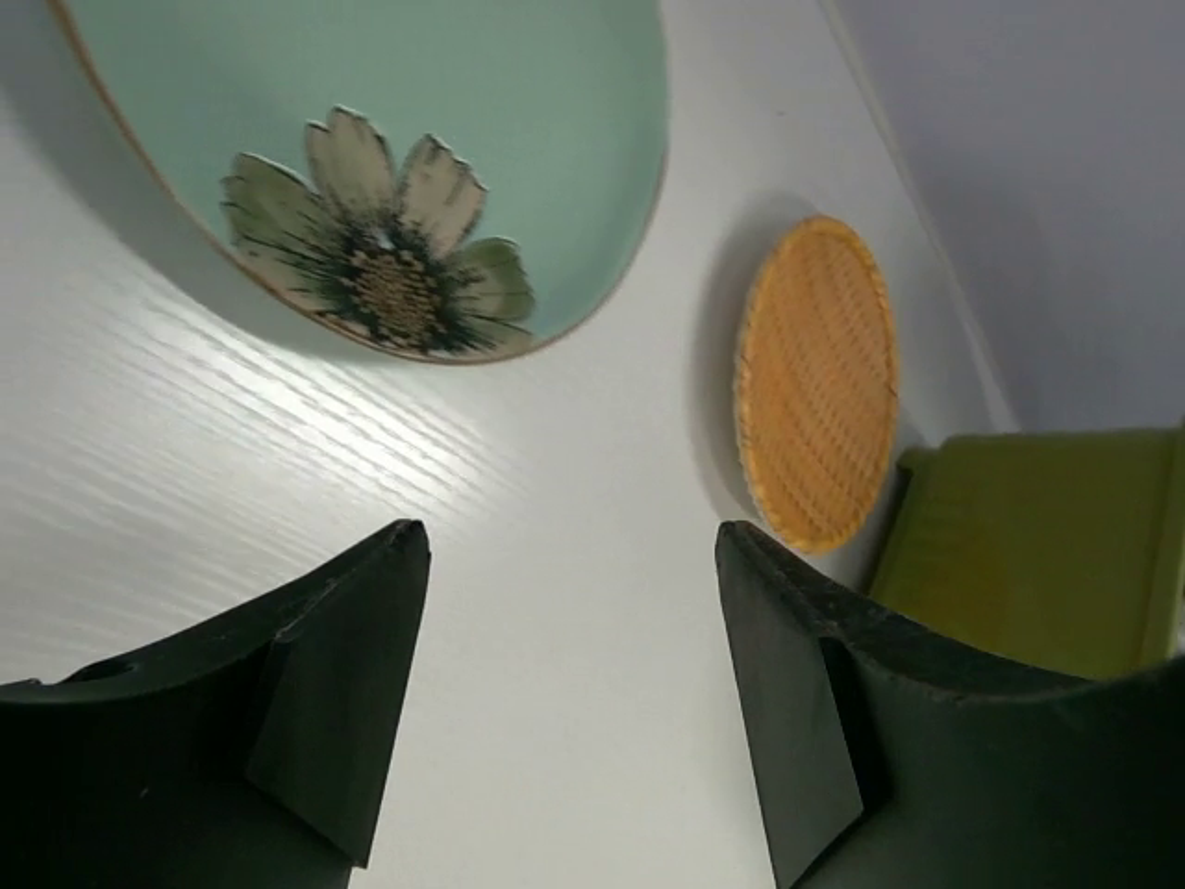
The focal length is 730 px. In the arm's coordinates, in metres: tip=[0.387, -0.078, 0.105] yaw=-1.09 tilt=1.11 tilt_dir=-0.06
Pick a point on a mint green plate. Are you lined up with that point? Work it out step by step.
Mint green plate: pixel (426, 112)
Going straight down, the gripper lands at: (352, 508)
Gap right in the image ≈ 0.020 m
Gap up in the image ≈ 0.120 m
Image right, in the arm's axes = (cos(yaw), sin(yaw)) = (cos(-1.09), sin(-1.09)) = (0.462, -0.887)
Image up, in the arm's axes = (-sin(yaw), cos(yaw)) = (0.887, 0.462)
Move = gap right × image right + gap up × image up = 0.020 × (0.462, -0.887) + 0.120 × (0.887, 0.462) = (0.116, 0.038) m
New position = tip + move = (0.387, -0.078) + (0.116, 0.038) = (0.503, -0.040) m
Distance to move = √(0.116² + 0.038²) = 0.122 m
Lined up (within 0.02 m)? 0.122 ≥ 0.02, so no
